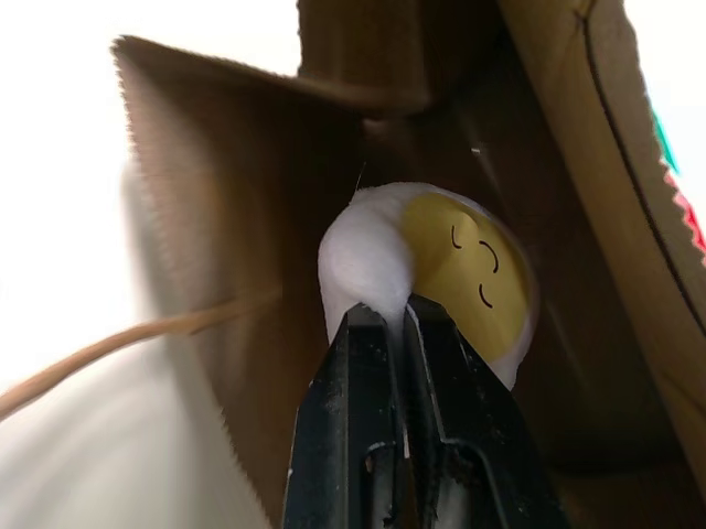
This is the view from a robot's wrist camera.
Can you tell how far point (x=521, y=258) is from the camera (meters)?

0.134 meters

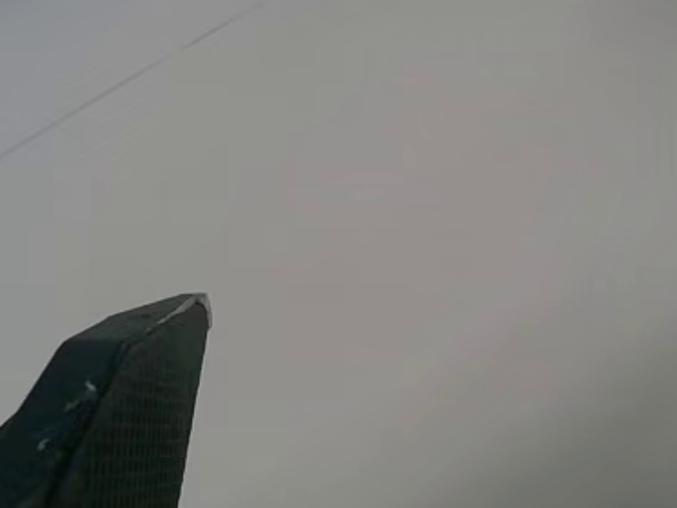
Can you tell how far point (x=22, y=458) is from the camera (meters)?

0.064 meters

